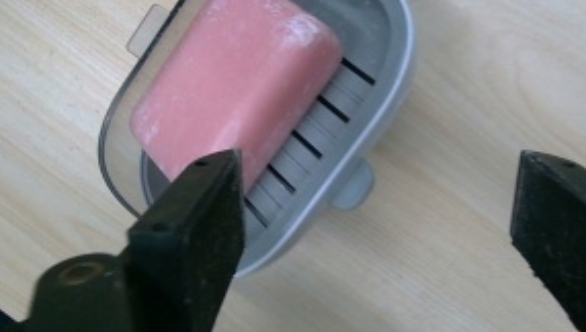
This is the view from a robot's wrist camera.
How much distance separates the camera from the surface at (365, 289)? A rough figure will do. Spell it out. Twenty-one centimetres
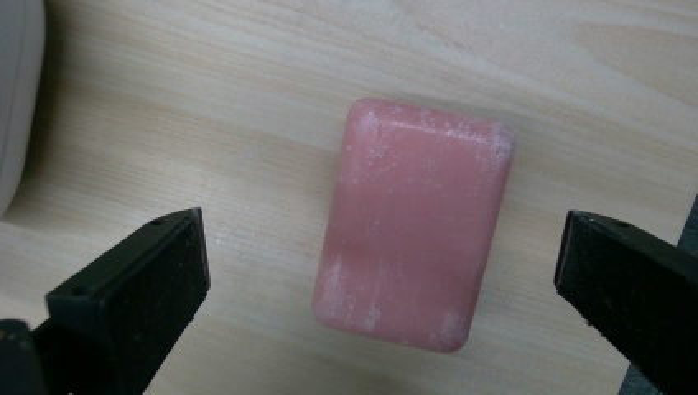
How much distance separates the camera from the surface at (461, 323)? A rough figure will do. Spell it out. Eleven centimetres
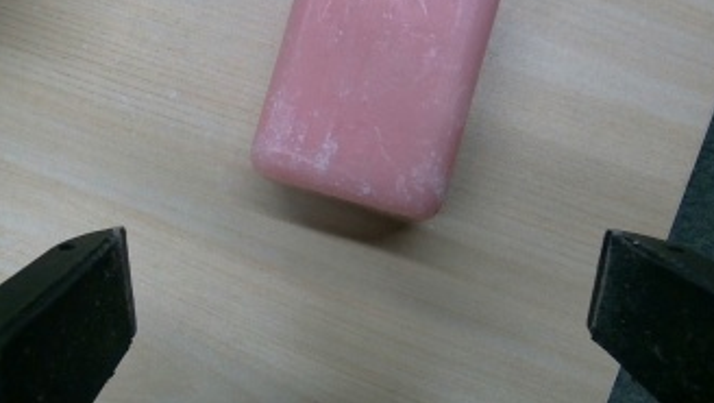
How much distance separates the camera from the surface at (471, 190)? A rough figure will do. Spell it out. Fifteen centimetres
